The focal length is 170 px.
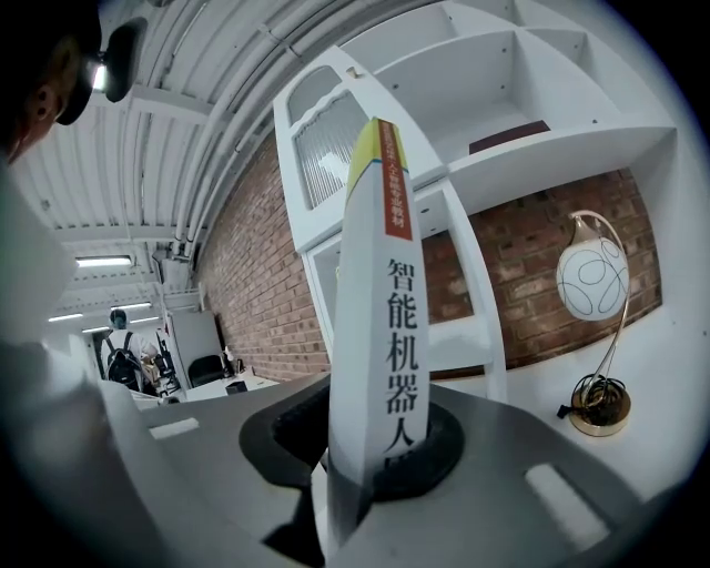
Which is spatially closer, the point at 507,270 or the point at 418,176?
the point at 418,176

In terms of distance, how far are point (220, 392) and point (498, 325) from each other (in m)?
1.56

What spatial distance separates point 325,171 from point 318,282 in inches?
8.76

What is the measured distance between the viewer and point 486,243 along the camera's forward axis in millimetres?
400

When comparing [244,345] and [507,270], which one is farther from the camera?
[244,345]

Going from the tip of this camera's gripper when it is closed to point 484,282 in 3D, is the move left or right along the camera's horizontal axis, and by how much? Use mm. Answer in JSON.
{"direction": "right", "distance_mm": 170}

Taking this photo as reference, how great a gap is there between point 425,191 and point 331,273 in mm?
241

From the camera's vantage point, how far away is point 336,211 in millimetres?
271

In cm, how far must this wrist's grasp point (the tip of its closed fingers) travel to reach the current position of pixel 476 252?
20.2

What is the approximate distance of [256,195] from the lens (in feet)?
3.38

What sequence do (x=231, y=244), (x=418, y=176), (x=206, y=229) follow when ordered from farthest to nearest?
(x=206, y=229), (x=231, y=244), (x=418, y=176)

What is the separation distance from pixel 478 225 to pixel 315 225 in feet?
1.47

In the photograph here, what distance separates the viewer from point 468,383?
1.233 ft

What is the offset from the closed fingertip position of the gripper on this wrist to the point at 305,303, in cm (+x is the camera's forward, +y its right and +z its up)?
(70.8, -23.8, -3.7)

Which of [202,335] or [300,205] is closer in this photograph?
[300,205]

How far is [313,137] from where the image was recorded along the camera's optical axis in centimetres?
30.8

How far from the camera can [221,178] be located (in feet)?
3.69

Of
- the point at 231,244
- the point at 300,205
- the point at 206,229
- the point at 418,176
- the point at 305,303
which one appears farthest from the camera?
the point at 206,229

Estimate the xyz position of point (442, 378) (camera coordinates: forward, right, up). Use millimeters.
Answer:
(452, 273, -293)

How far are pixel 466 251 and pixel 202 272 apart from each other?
126.90 inches

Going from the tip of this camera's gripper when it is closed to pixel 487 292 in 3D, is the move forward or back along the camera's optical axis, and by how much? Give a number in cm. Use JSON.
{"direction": "forward", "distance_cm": 7.3}

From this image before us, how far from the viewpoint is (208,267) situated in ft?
6.19

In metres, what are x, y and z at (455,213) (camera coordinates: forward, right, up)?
(0.194, 0.134, 0.096)

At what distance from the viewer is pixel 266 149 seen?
38.15 inches

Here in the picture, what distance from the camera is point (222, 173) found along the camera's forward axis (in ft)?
3.59

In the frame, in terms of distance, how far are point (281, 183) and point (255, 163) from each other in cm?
54.1

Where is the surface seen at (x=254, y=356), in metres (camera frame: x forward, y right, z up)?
(1.235, -0.846, -0.602)
